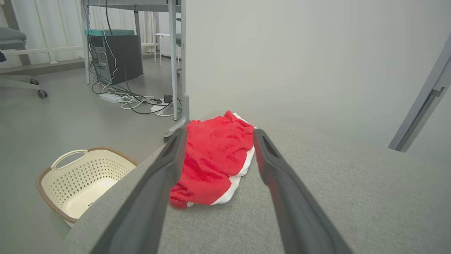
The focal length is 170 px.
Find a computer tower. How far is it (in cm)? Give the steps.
Position in the image: (124, 43)
Edge pixels: (113, 35), (118, 83)
Size in the image = √((118 − 113)² + (83 − 35)²) = 48 px
Actual size ≈ 43.8 cm
Depth = focal length × actual size ÷ size in the image = 170 × 43.8 ÷ 48 = 155.1 cm
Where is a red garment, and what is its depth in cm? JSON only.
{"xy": [220, 142], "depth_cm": 31.6}
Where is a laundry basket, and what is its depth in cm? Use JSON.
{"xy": [71, 184], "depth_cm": 59.6}
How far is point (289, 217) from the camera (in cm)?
6.1
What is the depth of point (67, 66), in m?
2.114
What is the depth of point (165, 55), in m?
2.899
